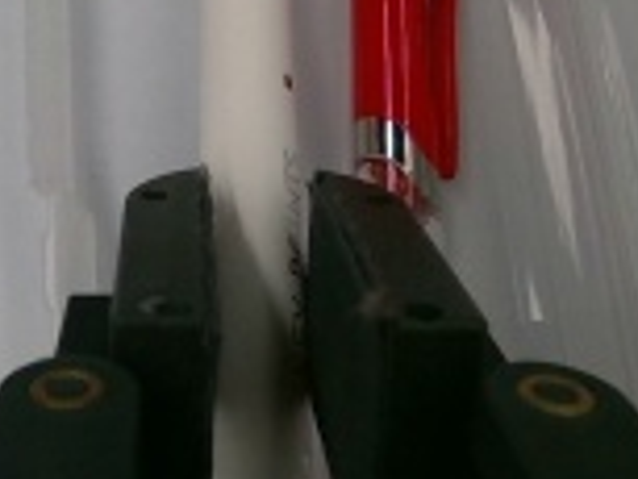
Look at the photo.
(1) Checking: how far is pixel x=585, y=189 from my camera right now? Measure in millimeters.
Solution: 137
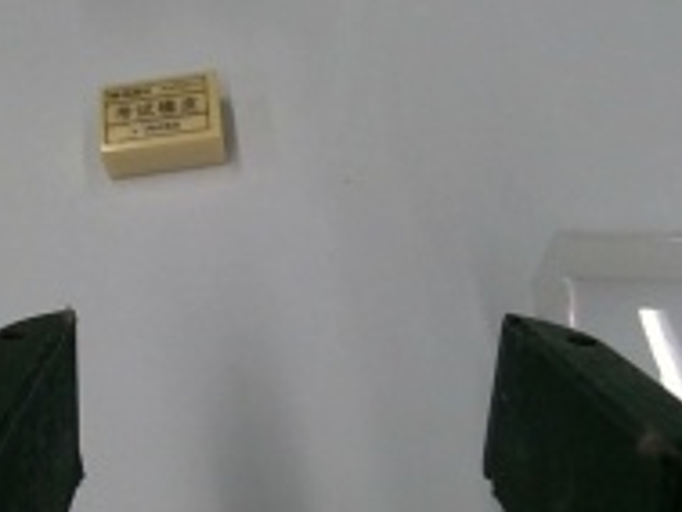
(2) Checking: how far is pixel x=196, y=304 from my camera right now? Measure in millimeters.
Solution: 191
